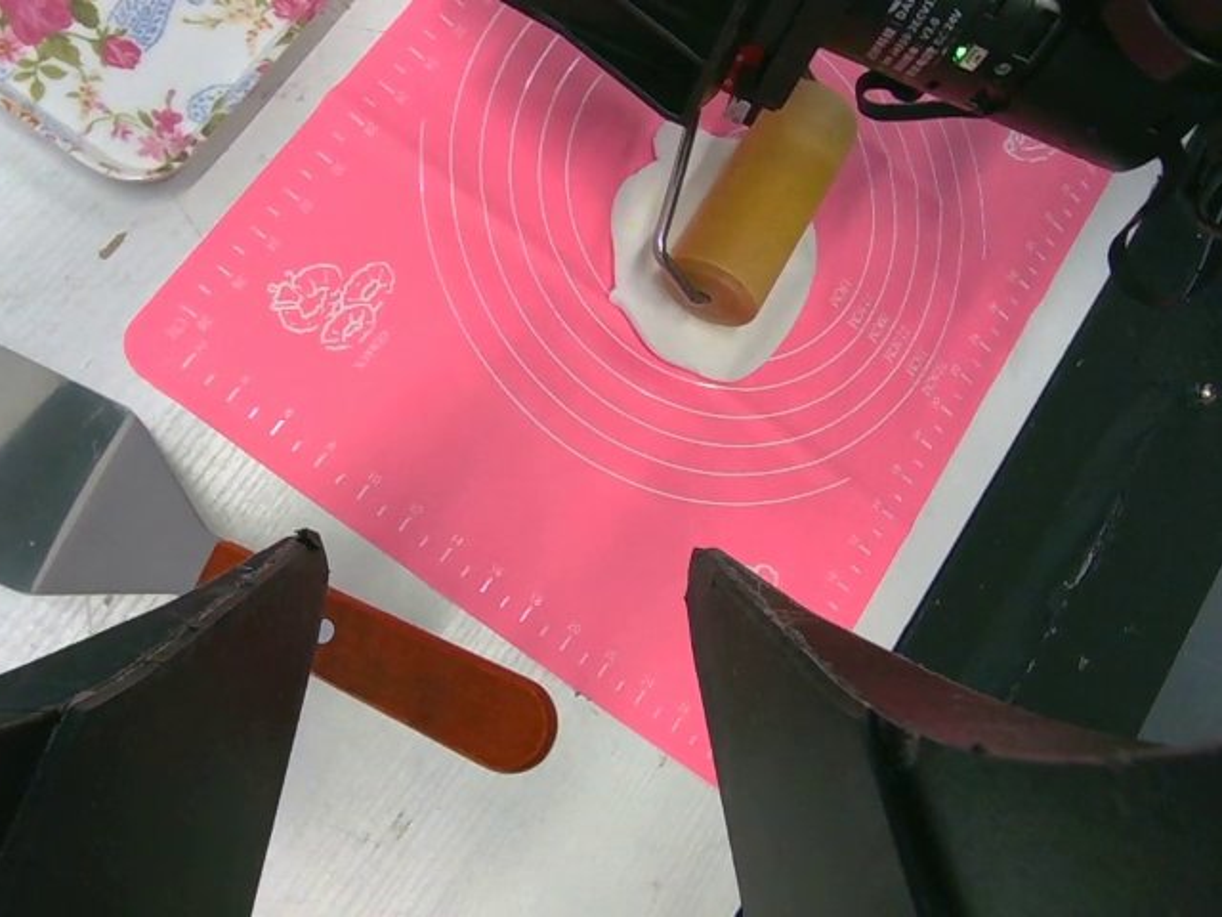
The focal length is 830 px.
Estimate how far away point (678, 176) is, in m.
0.319
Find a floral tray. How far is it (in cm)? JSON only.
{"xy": [121, 75], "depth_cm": 29.1}
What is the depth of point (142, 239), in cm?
29.2
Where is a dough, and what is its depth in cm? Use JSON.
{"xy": [716, 352], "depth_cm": 34.3}
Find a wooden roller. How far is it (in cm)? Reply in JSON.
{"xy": [751, 220], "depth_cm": 30.7}
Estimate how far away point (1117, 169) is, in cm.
24.5
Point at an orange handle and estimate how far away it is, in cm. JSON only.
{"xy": [436, 686], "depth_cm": 22.5}
